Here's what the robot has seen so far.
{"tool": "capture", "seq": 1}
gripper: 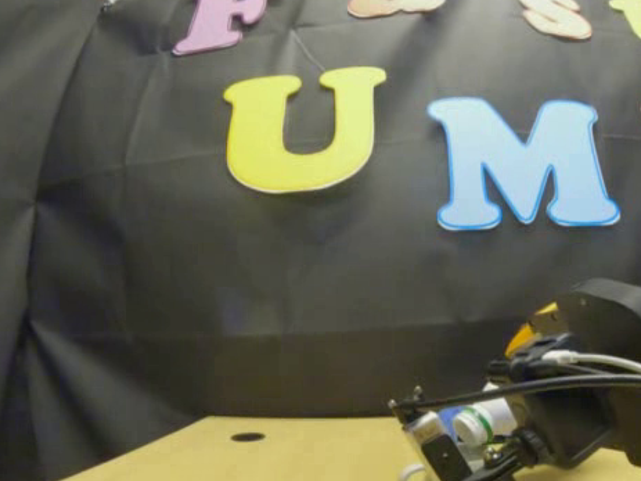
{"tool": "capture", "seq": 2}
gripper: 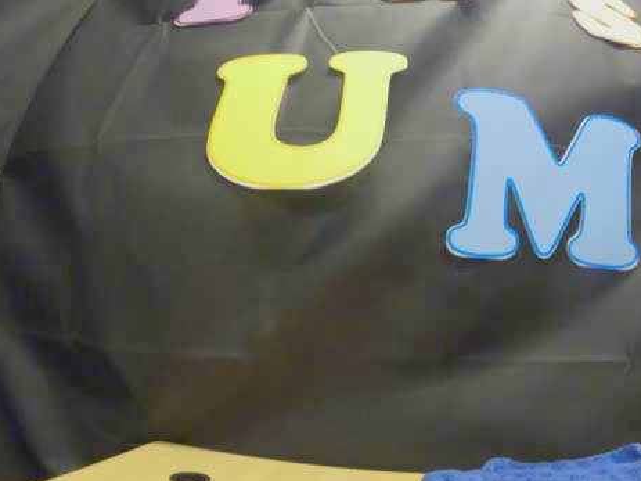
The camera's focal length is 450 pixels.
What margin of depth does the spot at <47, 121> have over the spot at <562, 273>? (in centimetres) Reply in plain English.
The depth of the spot at <47, 121> exceeds that of the spot at <562, 273> by 19.4 cm.

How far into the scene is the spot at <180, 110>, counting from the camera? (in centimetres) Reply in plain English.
From where the picture was taken, the spot at <180, 110> is about 78.4 cm away.

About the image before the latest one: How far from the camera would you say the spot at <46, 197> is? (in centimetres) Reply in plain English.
From the lens, the spot at <46, 197> is about 93.8 cm away.

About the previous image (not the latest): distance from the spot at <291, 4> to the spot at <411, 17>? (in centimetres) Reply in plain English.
As the crow flies, the spot at <291, 4> to the spot at <411, 17> is 32.3 cm.

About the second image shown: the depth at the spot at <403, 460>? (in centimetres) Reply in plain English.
The spot at <403, 460> lies at roughly 60.9 cm from the camera.

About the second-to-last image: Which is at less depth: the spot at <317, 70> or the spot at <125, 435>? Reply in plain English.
Checking the spot at <317, 70> against the spot at <125, 435>, the one with less depth is the spot at <125, 435>.

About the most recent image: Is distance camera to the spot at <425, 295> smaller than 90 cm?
yes

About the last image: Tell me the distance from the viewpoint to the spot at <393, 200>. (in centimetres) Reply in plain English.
The depth of the spot at <393, 200> is 69.1 cm.

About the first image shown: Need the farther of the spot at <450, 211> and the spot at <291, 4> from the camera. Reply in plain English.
For the spot at <450, 211> versus the spot at <291, 4>, the deeper object is the spot at <291, 4>.

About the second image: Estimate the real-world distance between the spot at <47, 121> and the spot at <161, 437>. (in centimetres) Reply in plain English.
Going straight from the spot at <47, 121> to the spot at <161, 437> covers 77.6 cm.

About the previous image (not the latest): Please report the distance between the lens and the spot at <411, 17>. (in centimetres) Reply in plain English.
The camera is separated from the spot at <411, 17> by 97.8 cm.

